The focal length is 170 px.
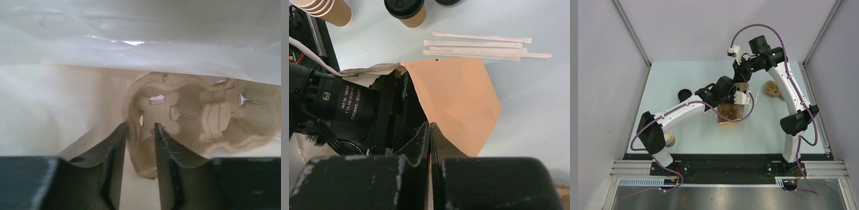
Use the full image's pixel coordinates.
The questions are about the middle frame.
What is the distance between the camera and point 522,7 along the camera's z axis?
41.0 centimetres

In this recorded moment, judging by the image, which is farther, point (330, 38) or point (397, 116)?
point (330, 38)

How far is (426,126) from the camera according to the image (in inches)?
5.15

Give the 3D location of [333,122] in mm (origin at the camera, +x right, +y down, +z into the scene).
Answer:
(-89, 15, 155)

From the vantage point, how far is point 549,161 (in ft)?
1.309

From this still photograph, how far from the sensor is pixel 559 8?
397 millimetres

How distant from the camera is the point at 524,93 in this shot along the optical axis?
1.342ft

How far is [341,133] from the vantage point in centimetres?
16.2

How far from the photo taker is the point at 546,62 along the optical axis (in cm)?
40.1

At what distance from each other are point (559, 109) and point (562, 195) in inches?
7.40

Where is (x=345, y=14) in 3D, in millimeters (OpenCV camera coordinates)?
(-228, -244, 449)

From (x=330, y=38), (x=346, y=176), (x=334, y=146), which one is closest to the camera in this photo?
(x=346, y=176)

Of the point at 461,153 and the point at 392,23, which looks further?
the point at 392,23

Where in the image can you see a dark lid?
(447, 1)

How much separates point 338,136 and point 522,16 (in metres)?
0.465

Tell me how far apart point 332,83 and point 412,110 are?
81mm

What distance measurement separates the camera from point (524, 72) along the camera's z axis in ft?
1.342

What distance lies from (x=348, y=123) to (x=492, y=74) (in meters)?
0.359
